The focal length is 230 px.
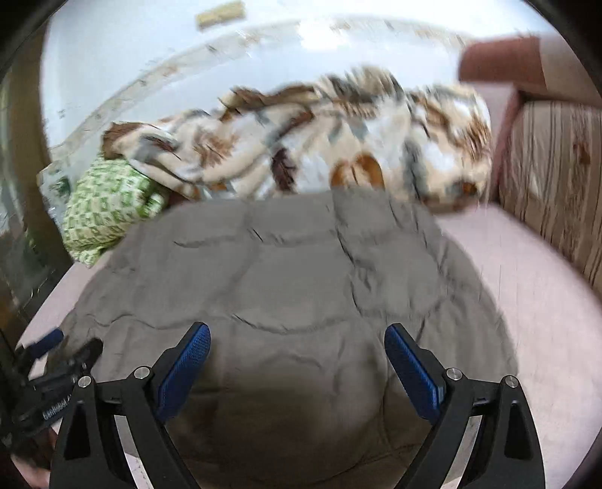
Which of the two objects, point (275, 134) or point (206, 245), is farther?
point (275, 134)

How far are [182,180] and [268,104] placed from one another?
0.917 feet

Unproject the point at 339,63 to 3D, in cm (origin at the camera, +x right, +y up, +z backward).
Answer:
(13.4, 62.3, -52.8)

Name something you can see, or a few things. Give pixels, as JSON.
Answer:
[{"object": "striped sofa cushion", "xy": [557, 181]}]

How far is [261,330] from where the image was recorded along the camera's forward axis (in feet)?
0.478

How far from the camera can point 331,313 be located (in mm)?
157

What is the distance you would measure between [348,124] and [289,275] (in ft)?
1.349

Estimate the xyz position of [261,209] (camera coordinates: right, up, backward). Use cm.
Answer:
(-3.9, 5.5, -24.9)

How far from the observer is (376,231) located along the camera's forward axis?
0.224m

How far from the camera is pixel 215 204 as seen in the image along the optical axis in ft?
0.861

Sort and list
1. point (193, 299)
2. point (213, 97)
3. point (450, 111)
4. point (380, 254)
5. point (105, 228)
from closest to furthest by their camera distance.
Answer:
point (193, 299)
point (380, 254)
point (450, 111)
point (105, 228)
point (213, 97)

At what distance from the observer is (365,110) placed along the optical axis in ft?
1.584

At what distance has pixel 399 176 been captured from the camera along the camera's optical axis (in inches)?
15.14

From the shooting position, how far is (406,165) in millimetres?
379

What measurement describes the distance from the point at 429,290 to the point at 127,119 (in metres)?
1.082

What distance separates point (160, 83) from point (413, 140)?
859mm

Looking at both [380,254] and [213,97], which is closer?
[380,254]

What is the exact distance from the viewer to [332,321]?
15.2 centimetres
